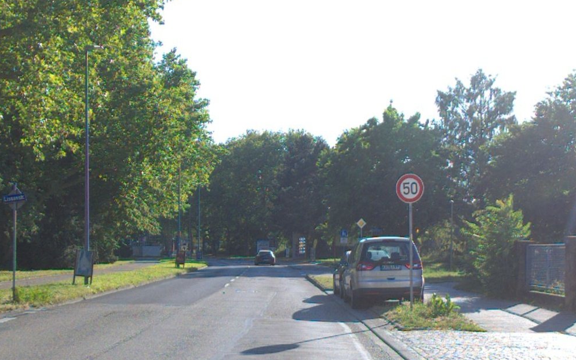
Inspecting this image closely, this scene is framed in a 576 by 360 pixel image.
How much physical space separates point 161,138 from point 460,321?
46525 mm

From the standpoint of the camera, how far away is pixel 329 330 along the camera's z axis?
54.6 ft

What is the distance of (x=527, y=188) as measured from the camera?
170 ft

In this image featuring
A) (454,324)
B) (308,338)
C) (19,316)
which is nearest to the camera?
(308,338)

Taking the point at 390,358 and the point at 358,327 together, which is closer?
the point at 390,358

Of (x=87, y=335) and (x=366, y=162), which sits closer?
(x=87, y=335)

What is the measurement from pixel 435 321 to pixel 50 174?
44.7m

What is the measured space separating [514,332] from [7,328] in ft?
29.1

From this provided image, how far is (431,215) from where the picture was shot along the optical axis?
77653mm

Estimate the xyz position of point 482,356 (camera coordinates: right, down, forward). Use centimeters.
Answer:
(260, 224, 1233)

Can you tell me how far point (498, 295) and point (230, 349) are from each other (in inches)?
544

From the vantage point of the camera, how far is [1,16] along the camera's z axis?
90.1ft

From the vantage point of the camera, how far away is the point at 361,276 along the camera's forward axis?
22962 mm

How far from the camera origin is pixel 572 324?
16.5m

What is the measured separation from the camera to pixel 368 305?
76.5ft

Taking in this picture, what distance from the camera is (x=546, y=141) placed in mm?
53245

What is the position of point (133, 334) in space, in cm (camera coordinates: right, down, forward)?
(-258, 246, 1554)

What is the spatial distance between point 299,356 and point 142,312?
8657 mm

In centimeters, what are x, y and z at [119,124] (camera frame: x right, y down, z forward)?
(-937, -292, 5233)

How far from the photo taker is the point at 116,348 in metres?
13.5

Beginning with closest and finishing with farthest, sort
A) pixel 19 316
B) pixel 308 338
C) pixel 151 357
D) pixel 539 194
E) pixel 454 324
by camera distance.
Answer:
pixel 151 357 → pixel 308 338 → pixel 454 324 → pixel 19 316 → pixel 539 194

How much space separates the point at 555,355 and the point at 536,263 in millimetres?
11997

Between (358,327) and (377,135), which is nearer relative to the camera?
(358,327)
